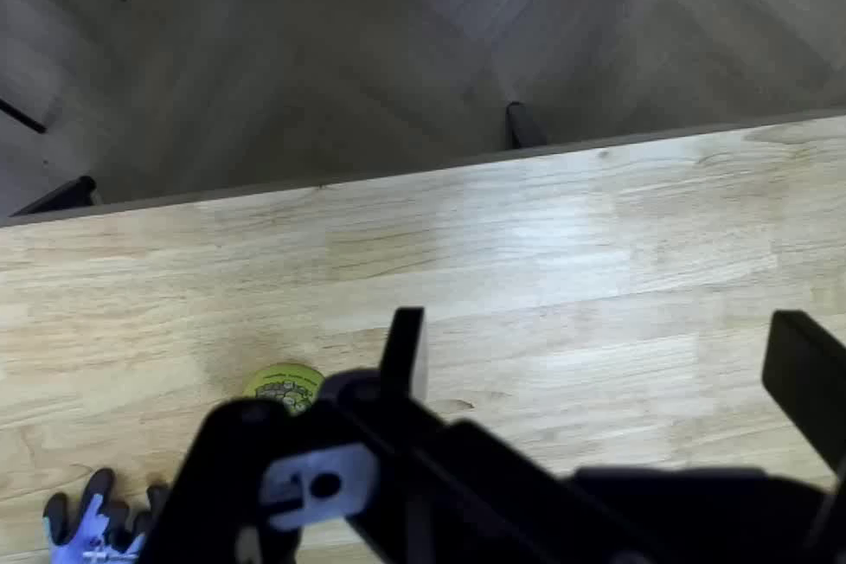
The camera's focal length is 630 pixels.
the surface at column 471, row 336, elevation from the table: 0 mm
